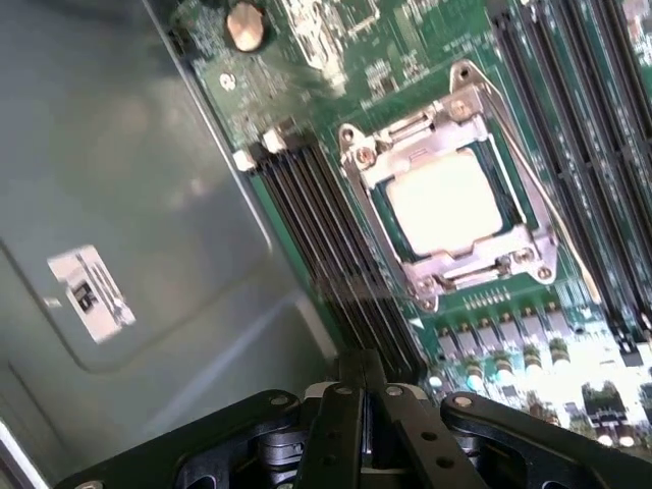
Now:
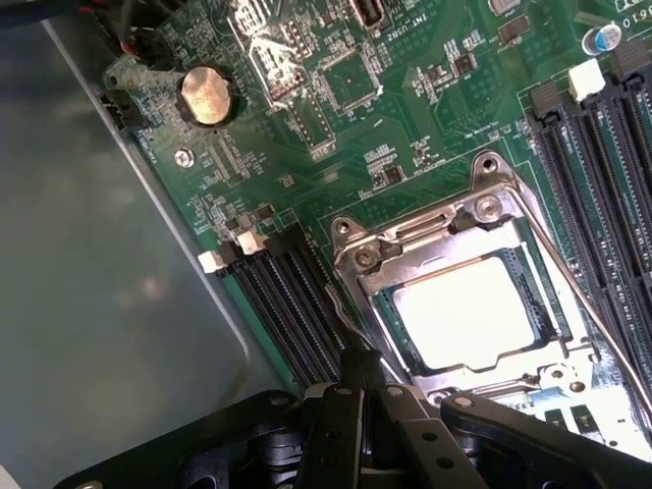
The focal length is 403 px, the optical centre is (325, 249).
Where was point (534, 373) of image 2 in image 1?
[505, 259]
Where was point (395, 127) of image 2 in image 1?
[389, 45]
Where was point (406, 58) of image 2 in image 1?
out of view
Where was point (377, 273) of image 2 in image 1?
[373, 169]
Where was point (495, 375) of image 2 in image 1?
[471, 261]
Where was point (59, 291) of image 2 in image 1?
[132, 157]
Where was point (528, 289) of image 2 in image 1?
[497, 179]
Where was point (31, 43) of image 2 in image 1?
out of view
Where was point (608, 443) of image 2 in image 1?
[574, 330]
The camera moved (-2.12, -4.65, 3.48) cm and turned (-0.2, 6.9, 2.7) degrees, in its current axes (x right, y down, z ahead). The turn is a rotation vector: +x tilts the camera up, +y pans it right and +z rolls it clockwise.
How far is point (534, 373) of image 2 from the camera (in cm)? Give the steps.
Match in image 1: (505, 259)
Lens distortion: small
Corrected for the turn = (505, 259) rotated by (0.2, -6.9, -2.7) degrees = (450, 250)
Shift in y = 250 - 373 = -123 px
Pixels from centre = 250 - 249 = 1 px
Depth = (focal length * move down - pixels from centre * move ahead) / shift = (403 * (-4.65) - 1 * 3.48) / (-123) = (-1873.95 - 3.48) / (-123) = -1877.43 / (-123) = 15.3 cm
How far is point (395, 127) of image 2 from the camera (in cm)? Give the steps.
Match in image 1: (389, 45)
Lens distortion: small
Corrected for the turn = (389, 45) rotated by (0.2, -6.9, -2.7) degrees = (330, 44)
Shift in y = 44 - 127 = -83 px
Pixels from centre = 44 - 249 = -205 px
Depth = (focal length * move down - pixels from centre * move ahead) / shift = (403 * (-4.65) - (-205) * 3.48) / (-83) = (-1873.95 - (-713.4)) / (-83) = -1160.55 / (-83) = 14.0 cm
